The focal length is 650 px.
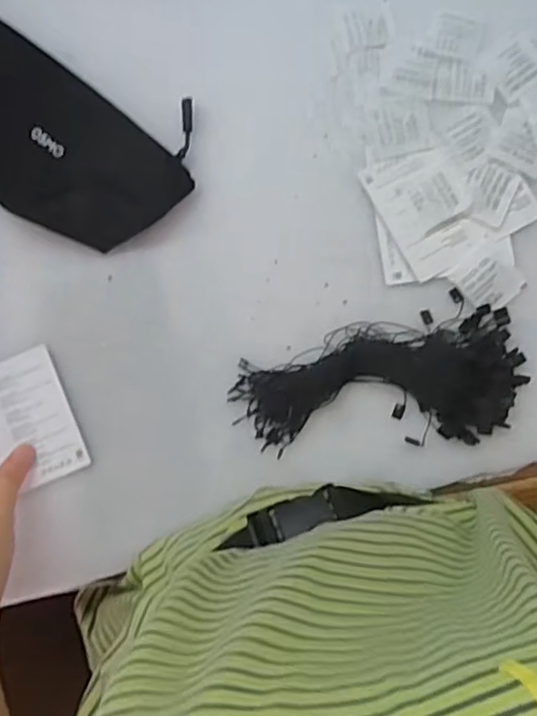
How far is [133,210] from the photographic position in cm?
45.5

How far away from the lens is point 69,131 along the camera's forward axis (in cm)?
45.3

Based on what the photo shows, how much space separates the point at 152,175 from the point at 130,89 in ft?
0.207

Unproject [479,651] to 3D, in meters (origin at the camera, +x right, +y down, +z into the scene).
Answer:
(0.076, 0.105, 0.240)

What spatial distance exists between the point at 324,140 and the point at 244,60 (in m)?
0.082

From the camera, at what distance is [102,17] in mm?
452

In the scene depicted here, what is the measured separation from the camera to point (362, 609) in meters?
0.298

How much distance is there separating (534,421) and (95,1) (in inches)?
16.70

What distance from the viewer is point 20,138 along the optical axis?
44.9 centimetres

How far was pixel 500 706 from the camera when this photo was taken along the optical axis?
0.217 m

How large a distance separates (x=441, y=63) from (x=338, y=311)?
18.8cm

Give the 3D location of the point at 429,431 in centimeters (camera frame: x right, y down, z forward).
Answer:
(11.1, 4.9, 44.5)

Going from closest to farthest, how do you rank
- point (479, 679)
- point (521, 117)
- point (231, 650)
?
point (479, 679) → point (231, 650) → point (521, 117)

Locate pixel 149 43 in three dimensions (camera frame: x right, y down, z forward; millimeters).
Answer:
(-84, -223, 452)

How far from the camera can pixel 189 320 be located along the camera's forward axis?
18.13 inches

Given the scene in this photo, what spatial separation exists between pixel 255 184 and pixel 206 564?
0.829ft

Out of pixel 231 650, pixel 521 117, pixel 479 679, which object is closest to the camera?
pixel 479 679

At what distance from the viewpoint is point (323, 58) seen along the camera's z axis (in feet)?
1.494

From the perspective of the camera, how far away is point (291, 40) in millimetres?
456

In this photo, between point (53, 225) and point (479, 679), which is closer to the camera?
point (479, 679)

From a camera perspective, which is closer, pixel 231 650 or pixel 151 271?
pixel 231 650

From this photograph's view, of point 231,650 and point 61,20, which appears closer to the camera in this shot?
point 231,650

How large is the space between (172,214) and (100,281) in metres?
0.069
